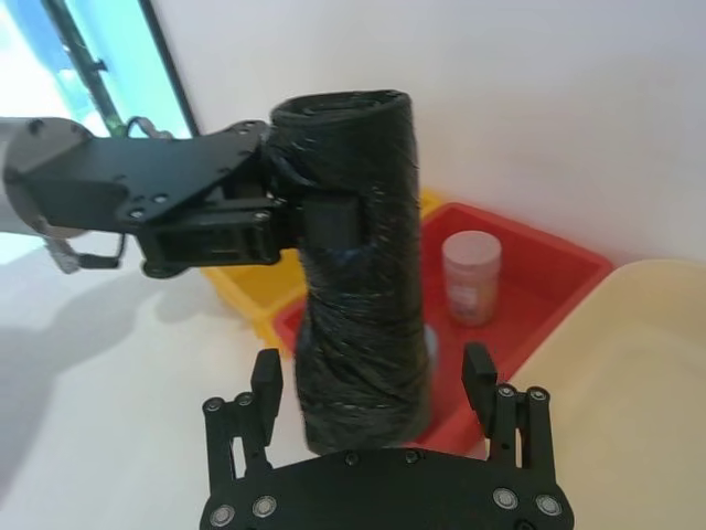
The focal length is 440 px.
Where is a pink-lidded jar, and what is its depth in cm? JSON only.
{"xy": [471, 253], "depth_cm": 37.3}
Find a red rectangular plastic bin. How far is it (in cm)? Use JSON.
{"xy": [547, 275], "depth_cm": 40.3}
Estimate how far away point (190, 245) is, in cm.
13.9
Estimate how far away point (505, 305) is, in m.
0.423
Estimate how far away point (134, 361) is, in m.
0.453
